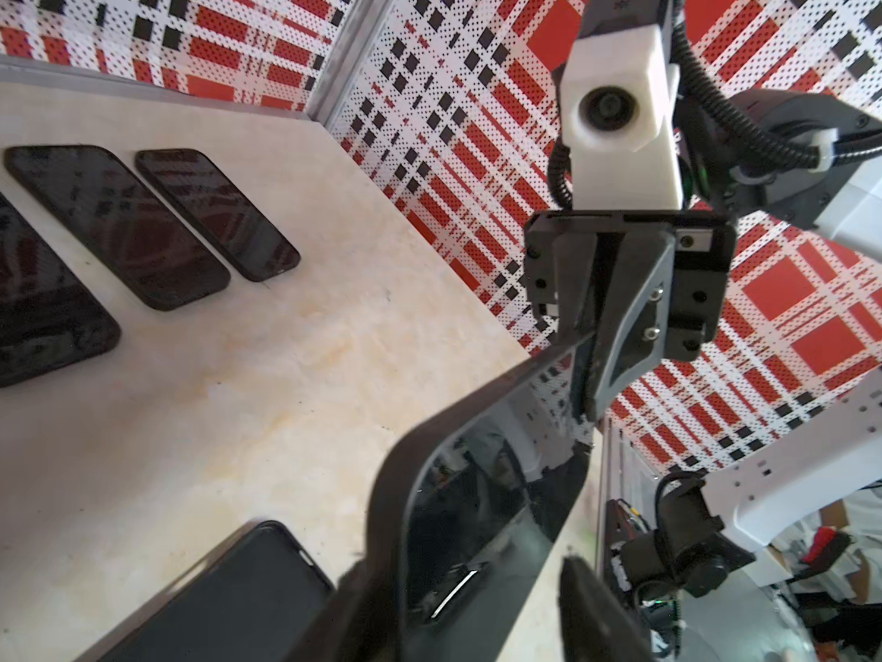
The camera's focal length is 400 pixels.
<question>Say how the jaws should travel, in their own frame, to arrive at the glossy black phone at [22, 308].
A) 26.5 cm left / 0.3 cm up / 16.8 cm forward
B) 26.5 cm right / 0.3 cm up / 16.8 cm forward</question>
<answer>A)</answer>
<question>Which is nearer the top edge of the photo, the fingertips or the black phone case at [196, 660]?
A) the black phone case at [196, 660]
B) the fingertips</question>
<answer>B)</answer>
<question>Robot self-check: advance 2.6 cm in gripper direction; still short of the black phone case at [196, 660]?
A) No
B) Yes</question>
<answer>B)</answer>
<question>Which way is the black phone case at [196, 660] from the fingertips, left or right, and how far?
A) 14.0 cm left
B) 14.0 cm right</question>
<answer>A)</answer>
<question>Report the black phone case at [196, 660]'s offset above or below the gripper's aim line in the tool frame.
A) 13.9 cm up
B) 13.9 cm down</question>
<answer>B)</answer>
